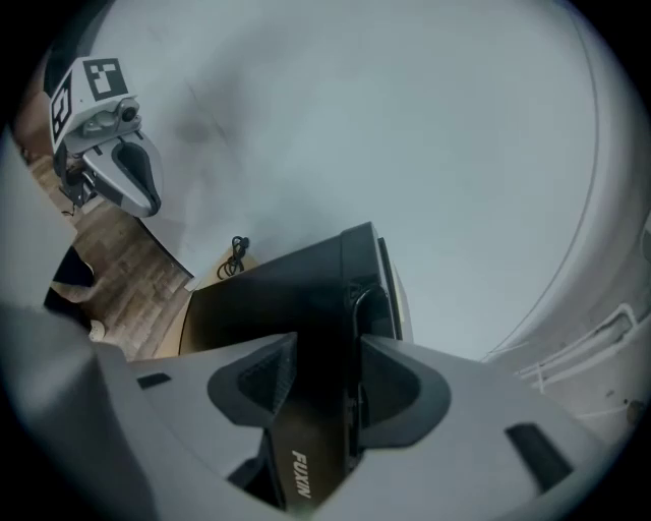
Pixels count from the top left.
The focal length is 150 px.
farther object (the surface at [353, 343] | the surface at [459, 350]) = surface at [459, 350]
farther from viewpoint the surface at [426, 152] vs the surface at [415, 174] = surface at [415, 174]
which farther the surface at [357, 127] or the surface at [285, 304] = surface at [357, 127]
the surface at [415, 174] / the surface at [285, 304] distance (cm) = 38.3
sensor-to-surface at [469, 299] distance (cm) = 57.7
